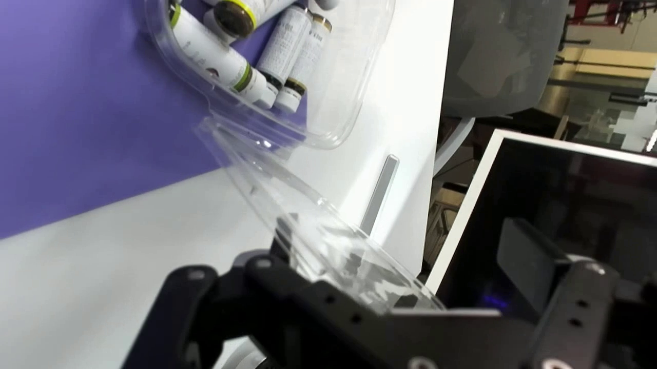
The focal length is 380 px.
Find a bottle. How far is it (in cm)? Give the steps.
Location: (213, 55)
Opposite edges: (169, 19), (261, 95)
Span in the image = √((261 - 169)² + (95 - 19)²) = 119 px
True span ≈ 7.3 cm
Depth = focal length · true span / span in the image = 380 · 7.3 / 119 = 23.3 cm
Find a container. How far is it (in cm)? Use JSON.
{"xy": [318, 127], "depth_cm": 37.0}
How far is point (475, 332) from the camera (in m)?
0.090
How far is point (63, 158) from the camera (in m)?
0.199
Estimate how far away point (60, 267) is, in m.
0.213
